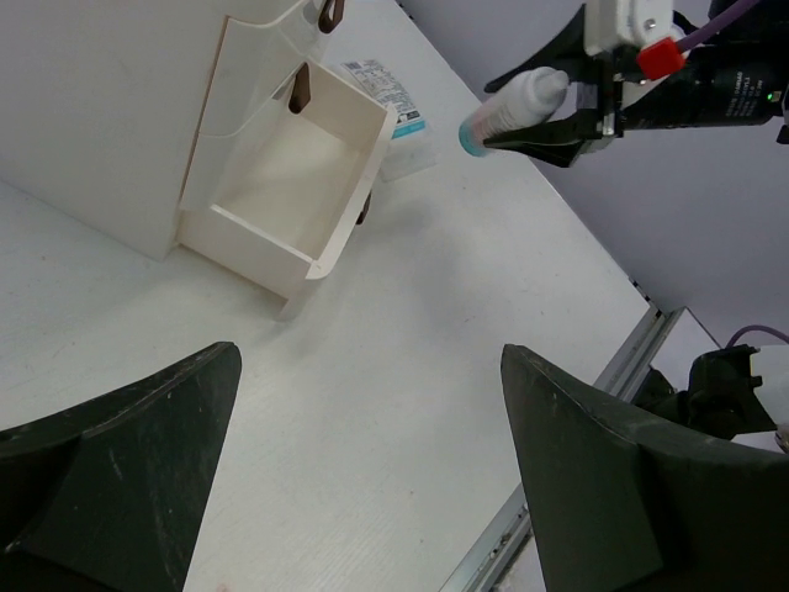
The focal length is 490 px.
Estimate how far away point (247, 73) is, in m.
0.258
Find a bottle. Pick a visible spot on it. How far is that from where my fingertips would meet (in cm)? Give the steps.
Where the fingertips would meet: at (367, 355), depth ≈ 14.9 cm
Bottle: at (513, 109), depth ≈ 38.7 cm
Forward = object depth − fingertip depth = 38.7 − 14.9 = 23.8 cm
Right of the fingertips ≈ 10.8 cm
Down from the fingertips ≈ -17.1 cm
Straight-line distance = √(forward² + right² + down²) = √(23.8² + 10.8² + (-17.1)²) = 31.2 cm
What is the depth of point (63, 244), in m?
0.367
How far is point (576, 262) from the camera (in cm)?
70.1
